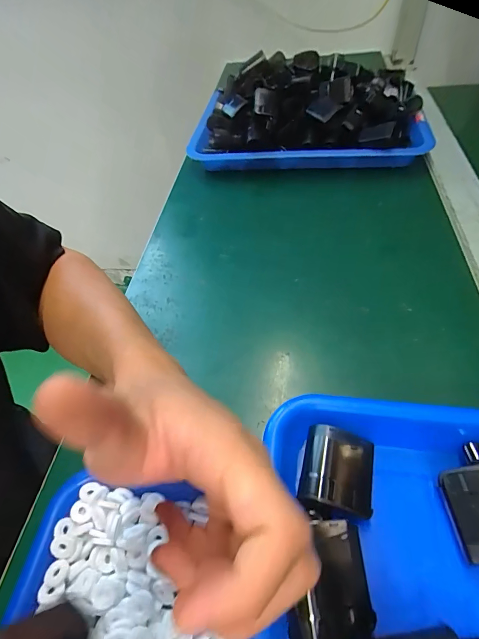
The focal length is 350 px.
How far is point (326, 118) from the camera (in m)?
0.46
